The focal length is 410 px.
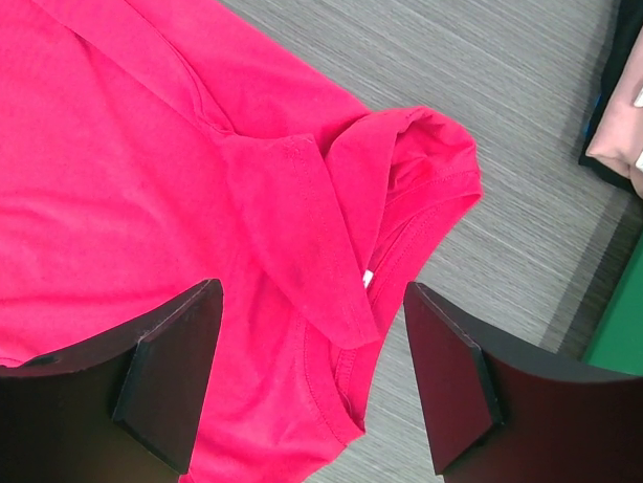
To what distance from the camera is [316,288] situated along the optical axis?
297mm

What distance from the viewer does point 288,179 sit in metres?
0.291

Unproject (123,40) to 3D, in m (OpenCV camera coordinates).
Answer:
(-0.146, -0.148, 0.298)

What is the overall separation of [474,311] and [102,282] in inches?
10.83

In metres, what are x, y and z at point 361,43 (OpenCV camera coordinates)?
(0.031, -0.153, 0.316)

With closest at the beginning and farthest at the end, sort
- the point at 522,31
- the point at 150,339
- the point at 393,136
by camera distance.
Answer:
the point at 150,339 → the point at 393,136 → the point at 522,31

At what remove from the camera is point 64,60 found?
294mm

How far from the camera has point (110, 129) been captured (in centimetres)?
29.4

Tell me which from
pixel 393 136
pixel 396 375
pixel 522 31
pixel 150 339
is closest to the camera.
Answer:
pixel 150 339

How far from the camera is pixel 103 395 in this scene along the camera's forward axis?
0.069 meters

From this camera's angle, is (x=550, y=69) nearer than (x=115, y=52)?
No

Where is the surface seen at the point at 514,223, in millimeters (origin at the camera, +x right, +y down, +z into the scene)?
(151, -14, 319)

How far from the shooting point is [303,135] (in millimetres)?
290

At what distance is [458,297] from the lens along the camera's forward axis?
0.312 m

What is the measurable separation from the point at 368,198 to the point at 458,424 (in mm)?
201

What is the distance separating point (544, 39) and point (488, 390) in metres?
0.349

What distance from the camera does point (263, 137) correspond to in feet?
0.981

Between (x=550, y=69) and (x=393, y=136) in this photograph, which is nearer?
(x=393, y=136)

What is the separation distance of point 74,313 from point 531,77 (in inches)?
15.35

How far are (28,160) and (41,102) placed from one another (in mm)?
44

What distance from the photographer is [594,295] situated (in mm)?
321

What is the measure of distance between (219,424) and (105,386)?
0.244 metres
